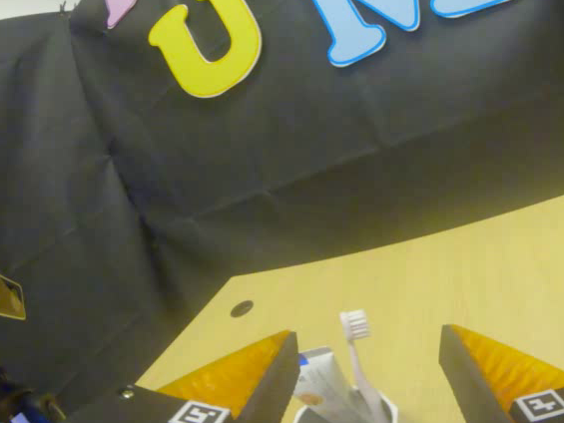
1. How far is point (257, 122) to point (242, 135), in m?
Around 0.056 meters.
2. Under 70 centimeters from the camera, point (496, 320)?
Yes.
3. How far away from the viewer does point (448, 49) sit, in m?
Around 0.406 meters.
